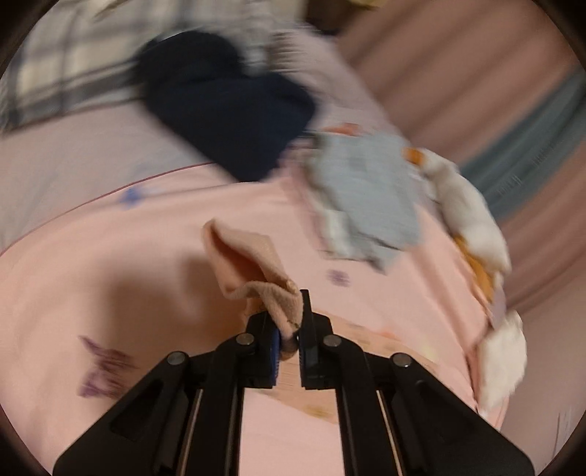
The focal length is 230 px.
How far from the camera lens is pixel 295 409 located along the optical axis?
0.174 metres

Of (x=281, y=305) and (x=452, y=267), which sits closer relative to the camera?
(x=281, y=305)

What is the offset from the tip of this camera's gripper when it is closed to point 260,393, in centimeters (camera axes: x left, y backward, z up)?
(3.0, -3.8, -10.5)

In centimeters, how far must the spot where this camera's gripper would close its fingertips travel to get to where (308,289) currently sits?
14.2

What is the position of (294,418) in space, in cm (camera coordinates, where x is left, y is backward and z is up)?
(0.0, -16.7, -17.4)

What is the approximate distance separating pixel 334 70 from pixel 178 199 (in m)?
0.520

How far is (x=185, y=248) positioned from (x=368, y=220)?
26.1 centimetres

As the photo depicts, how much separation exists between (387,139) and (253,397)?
45.9 centimetres

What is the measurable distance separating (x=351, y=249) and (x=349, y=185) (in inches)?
4.00

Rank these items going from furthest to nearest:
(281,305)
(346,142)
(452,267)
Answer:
(452,267) → (346,142) → (281,305)

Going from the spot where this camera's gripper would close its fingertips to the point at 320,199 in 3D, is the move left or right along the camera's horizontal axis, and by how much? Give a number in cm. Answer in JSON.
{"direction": "right", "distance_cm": 3.8}

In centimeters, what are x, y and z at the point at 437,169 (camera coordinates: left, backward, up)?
(-60.6, -77.3, 29.4)

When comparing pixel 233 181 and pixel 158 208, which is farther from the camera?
pixel 233 181

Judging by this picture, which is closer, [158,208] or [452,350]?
[158,208]

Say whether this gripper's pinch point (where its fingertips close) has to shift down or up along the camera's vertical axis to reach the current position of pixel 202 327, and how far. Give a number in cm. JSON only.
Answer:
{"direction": "down", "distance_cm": 4.2}

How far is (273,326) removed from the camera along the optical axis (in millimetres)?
88

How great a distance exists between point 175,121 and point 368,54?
1.158 m

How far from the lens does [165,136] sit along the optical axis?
257 millimetres

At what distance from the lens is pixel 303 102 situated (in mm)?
285

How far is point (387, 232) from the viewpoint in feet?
1.172

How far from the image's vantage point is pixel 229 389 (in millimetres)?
52

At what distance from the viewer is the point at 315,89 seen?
446mm

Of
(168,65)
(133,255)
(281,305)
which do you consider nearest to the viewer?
(281,305)

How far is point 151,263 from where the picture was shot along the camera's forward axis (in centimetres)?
17.6

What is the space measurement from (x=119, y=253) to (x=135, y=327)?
0.224ft

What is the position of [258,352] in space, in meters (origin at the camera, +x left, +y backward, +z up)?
(0.013, -0.073, -0.041)

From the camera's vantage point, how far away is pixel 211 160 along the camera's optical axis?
25.6cm
